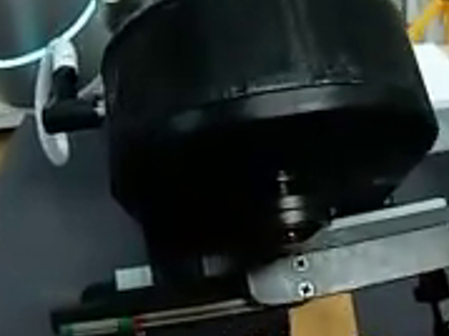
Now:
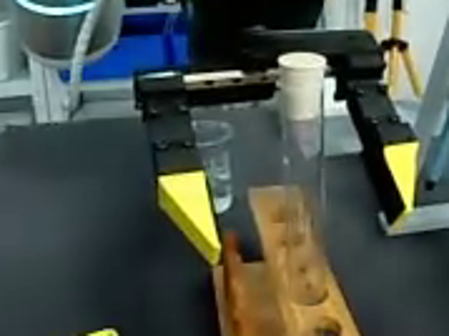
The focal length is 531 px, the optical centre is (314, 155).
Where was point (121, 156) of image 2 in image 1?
hidden
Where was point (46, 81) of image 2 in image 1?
hidden
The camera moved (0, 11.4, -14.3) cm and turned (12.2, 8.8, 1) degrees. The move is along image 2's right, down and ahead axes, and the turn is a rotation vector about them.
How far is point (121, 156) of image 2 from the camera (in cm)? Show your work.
Same point in image 1: hidden, so can't triangulate
Depth by eye ≈ 66.4 cm
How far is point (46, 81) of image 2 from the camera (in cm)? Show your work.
Same point in image 1: hidden, so can't triangulate
Depth by eye ≈ 178.4 cm
